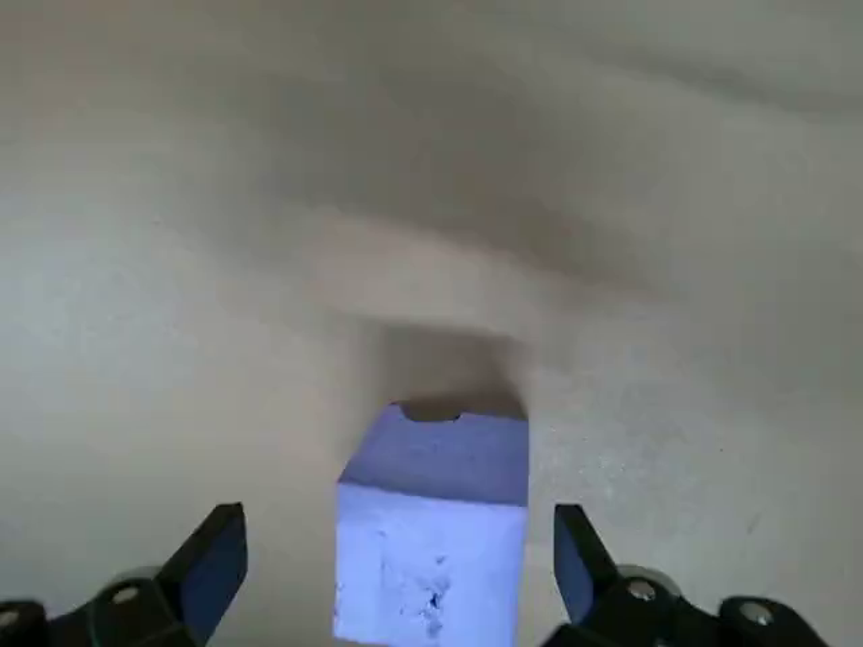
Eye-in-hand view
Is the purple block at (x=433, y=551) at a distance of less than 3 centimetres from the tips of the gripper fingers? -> Yes
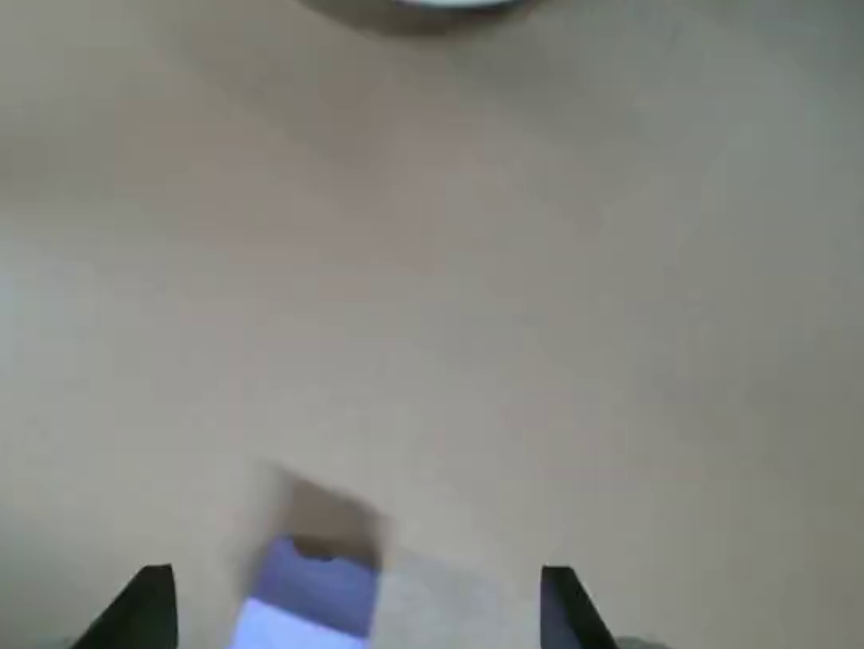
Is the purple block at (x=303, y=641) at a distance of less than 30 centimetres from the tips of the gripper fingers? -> Yes
